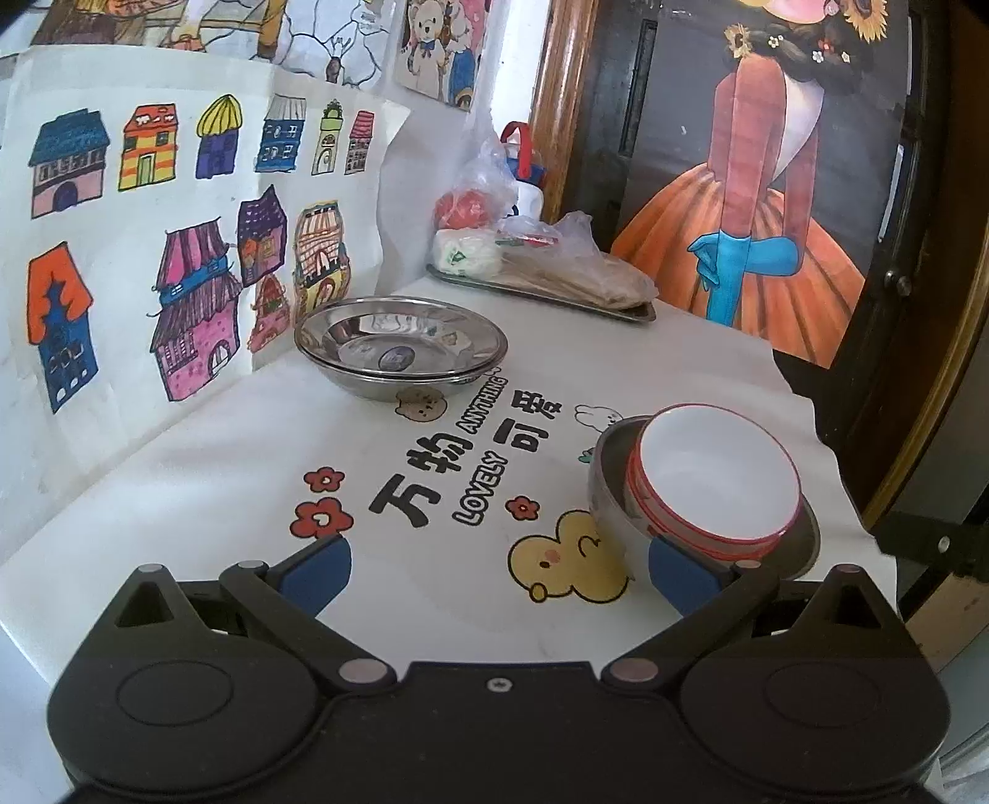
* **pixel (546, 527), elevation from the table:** 0.00 meters
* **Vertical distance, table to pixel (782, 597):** 0.11 meters
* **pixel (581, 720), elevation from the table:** 0.12 meters
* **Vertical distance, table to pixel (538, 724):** 0.11 meters
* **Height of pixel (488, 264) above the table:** 0.03 meters
